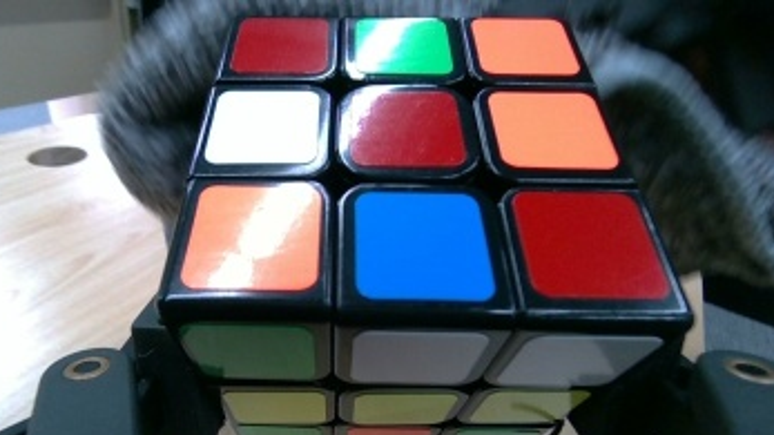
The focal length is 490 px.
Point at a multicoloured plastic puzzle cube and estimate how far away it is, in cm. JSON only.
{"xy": [420, 284], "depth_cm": 6.3}
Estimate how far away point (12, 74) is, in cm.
145.8
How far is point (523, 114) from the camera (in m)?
0.08
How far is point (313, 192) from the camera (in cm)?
7.0
